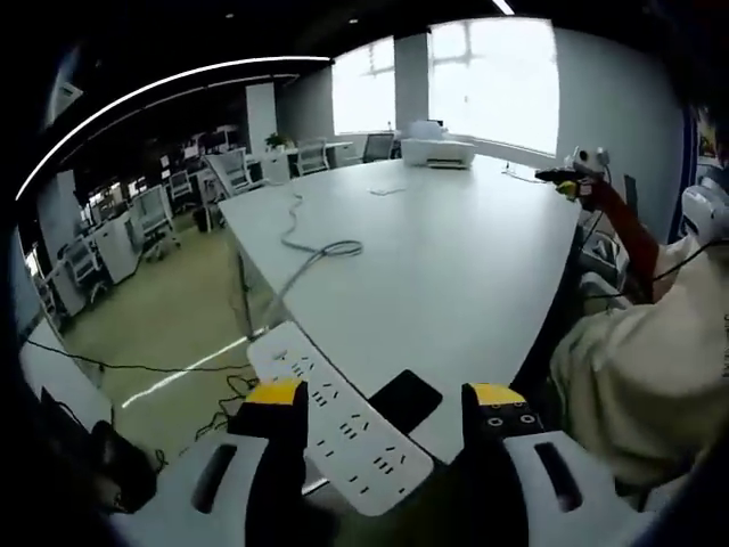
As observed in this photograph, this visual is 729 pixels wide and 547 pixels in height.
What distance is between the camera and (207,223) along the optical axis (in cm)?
264.0

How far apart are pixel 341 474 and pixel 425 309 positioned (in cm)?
21.8

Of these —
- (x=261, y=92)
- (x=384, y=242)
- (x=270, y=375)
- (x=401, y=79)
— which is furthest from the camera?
(x=261, y=92)

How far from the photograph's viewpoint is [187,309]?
4.511 feet

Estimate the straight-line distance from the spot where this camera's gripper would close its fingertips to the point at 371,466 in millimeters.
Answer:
98

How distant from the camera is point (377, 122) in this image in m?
3.41

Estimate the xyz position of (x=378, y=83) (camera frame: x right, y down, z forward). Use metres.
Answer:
(-0.032, -3.057, 2.978)

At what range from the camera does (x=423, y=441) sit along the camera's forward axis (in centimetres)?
16.5

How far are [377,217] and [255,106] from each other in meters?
5.61

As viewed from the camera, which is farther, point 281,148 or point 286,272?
point 281,148

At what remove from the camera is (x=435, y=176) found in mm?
1035

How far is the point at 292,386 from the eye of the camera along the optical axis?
96mm

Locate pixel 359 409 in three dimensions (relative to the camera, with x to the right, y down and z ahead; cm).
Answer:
(-1.8, 11.7, 18.1)

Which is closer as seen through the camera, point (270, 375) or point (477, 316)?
point (270, 375)

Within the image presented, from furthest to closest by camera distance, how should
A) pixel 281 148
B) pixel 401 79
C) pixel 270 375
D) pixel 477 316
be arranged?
pixel 281 148 → pixel 401 79 → pixel 477 316 → pixel 270 375

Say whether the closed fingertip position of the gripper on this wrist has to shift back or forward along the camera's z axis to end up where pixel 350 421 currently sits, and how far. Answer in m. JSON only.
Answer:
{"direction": "forward", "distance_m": 0.048}

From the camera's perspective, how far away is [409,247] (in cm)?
44.1

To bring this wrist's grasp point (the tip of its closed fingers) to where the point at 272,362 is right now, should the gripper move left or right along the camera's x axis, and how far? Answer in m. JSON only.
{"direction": "left", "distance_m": 0.111}

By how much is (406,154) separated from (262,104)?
5.02 metres

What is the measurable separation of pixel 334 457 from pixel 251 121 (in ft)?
19.43

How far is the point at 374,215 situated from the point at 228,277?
1.73 metres

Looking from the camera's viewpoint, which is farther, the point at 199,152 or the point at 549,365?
the point at 199,152

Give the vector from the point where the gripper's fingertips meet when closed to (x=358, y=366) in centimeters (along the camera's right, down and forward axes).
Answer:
(-2.1, 4.6, 10.9)

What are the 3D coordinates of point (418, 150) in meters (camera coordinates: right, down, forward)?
(0.214, -0.691, 1.219)

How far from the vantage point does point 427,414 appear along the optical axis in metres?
0.19

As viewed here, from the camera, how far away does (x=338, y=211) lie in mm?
624

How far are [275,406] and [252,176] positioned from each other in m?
3.41
